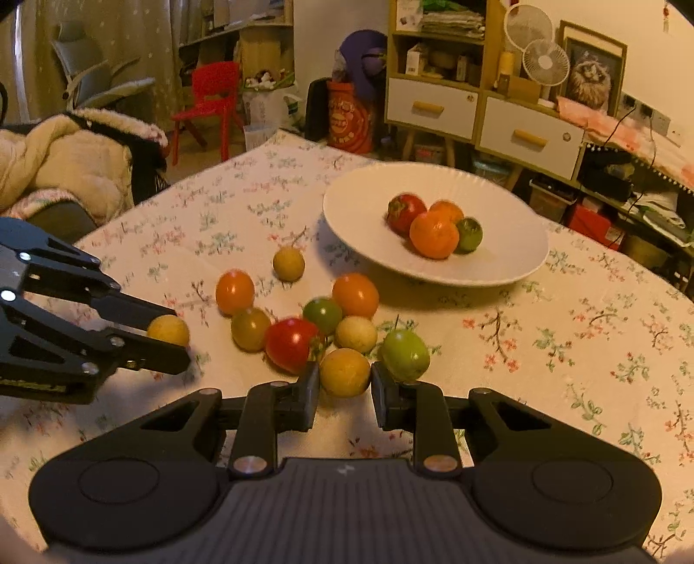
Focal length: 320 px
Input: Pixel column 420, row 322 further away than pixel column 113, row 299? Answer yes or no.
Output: yes
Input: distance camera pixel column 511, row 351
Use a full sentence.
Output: The z-distance from the camera to pixel column 511, row 351 is 20.9 cm.
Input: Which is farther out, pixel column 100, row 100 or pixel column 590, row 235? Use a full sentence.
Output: Comparing how far pixel column 100, row 100 and pixel column 590, row 235 are from the camera, the farther is pixel column 100, row 100.
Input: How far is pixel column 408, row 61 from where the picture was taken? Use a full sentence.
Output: The camera is separated from pixel column 408, row 61 by 98.6 cm.
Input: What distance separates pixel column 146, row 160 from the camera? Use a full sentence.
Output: Measured from the camera, pixel column 146, row 160 is 51.5 cm away.
